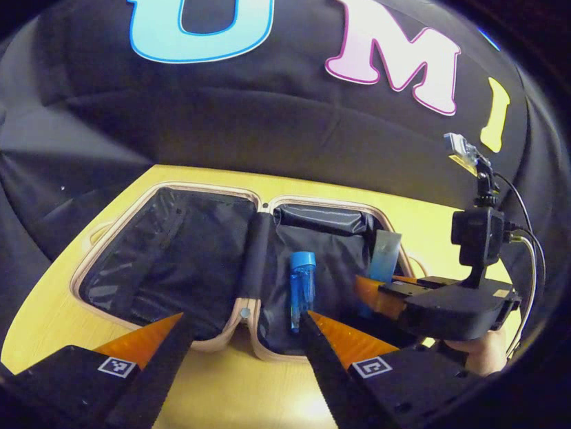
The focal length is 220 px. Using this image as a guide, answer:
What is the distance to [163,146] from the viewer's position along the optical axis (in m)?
0.477

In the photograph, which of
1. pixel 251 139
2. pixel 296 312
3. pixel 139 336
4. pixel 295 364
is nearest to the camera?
pixel 139 336

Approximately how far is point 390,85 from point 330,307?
1.585ft

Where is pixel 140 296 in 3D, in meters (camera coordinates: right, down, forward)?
(-0.190, 0.128, 0.229)

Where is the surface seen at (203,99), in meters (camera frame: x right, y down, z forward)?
(-0.156, -0.272, 0.374)

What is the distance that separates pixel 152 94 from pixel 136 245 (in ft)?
1.175

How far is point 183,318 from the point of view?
0.120 metres

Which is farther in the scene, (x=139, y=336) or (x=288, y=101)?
(x=288, y=101)

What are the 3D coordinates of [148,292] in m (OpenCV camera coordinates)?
(-0.182, 0.121, 0.239)

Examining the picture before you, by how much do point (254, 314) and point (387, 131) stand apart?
0.490m

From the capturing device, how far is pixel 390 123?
0.424m

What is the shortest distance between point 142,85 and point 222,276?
460mm

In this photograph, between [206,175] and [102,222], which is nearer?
[102,222]

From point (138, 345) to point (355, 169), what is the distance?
22.44 inches

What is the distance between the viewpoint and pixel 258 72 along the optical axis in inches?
13.19

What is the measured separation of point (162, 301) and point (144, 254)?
0.323 feet

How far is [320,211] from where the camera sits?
0.419 metres

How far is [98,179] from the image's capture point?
44.6 centimetres

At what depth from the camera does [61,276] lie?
0.683 ft

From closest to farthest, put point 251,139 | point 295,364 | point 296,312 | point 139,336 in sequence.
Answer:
point 139,336 < point 295,364 < point 296,312 < point 251,139

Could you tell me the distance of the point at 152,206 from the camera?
1.175 ft

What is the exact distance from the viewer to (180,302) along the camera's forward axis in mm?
242

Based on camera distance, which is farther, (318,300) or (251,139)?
(251,139)
